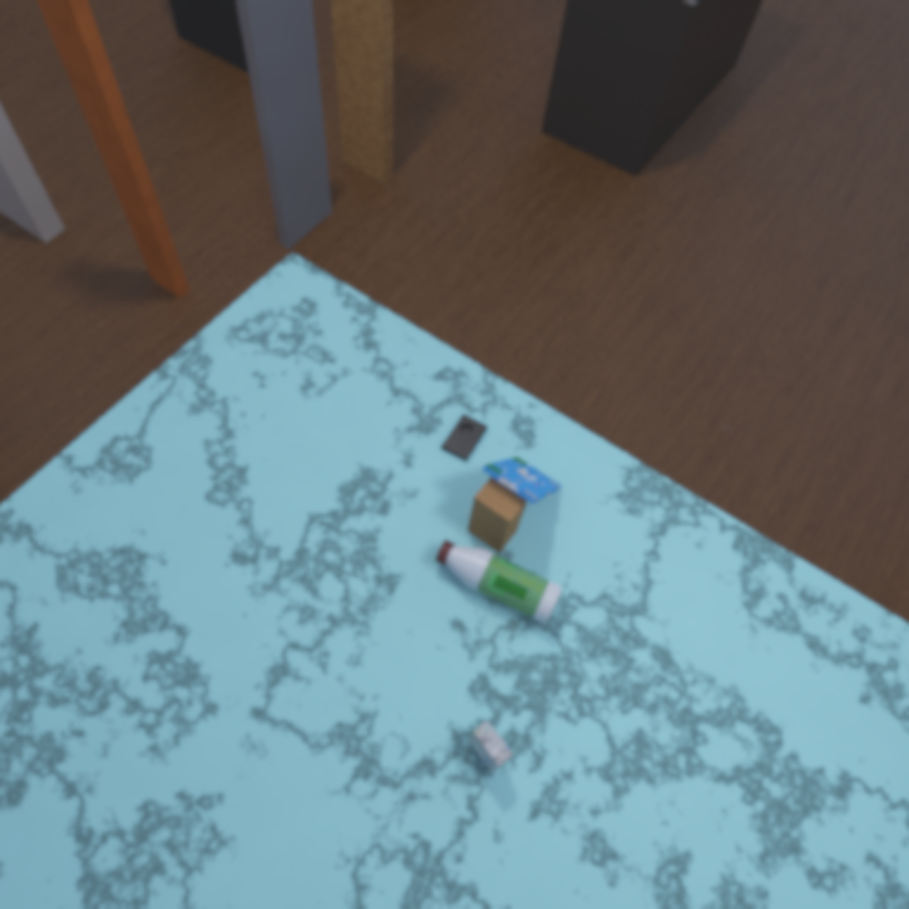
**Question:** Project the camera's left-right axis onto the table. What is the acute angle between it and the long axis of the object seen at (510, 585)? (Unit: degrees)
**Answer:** 26°

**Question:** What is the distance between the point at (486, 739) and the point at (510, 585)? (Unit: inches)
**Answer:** 6.8 inches

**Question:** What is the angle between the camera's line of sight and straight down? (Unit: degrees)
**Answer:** 30°

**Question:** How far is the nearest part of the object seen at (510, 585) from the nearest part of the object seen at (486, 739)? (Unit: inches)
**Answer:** 5.4 inches

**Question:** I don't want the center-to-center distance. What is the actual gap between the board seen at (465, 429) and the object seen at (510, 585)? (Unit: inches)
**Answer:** 5.0 inches

